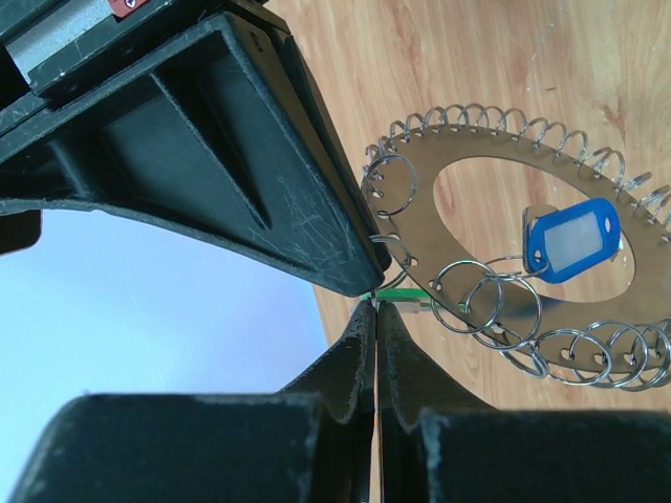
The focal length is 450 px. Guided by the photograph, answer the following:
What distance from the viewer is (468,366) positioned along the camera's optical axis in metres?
0.426

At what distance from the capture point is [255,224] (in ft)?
0.430

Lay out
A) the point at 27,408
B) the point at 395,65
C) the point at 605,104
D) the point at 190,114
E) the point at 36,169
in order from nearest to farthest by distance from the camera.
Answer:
the point at 190,114 < the point at 36,169 < the point at 605,104 < the point at 395,65 < the point at 27,408

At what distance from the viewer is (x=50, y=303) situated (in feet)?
1.923

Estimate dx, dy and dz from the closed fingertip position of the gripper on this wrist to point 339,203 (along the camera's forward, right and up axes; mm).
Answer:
(-25, -13, 32)

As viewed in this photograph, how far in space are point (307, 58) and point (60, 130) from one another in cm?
45.1

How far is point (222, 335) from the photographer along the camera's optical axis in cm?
67.7

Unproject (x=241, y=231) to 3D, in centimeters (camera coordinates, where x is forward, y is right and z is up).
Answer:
(13.3, -2.6, 0.6)

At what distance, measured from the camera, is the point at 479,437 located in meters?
0.031

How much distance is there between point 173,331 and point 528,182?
518 mm

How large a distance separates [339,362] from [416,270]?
0.053 metres

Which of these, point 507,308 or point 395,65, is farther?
point 395,65

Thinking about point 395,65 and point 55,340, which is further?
point 55,340

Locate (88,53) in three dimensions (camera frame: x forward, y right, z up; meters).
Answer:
(0.106, -0.054, 0.044)

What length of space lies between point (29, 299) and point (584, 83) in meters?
0.625

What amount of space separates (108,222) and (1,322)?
6.35 inches

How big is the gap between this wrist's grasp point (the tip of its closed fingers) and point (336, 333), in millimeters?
550

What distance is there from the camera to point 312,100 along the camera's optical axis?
0.134 meters

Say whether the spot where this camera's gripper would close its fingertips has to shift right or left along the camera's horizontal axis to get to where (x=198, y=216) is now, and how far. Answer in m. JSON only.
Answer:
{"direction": "left", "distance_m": 0.053}

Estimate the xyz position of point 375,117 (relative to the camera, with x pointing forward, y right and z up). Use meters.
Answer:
(0.447, 0.041, 0.132)

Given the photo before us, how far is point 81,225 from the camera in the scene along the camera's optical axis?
599 millimetres

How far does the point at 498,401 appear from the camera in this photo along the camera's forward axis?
400 mm

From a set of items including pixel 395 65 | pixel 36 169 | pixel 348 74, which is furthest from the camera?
pixel 348 74

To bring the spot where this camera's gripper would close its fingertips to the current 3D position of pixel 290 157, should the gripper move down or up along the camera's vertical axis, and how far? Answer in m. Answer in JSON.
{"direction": "up", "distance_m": 0.044}

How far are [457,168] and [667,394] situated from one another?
0.717 feet

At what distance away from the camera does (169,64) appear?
112 mm
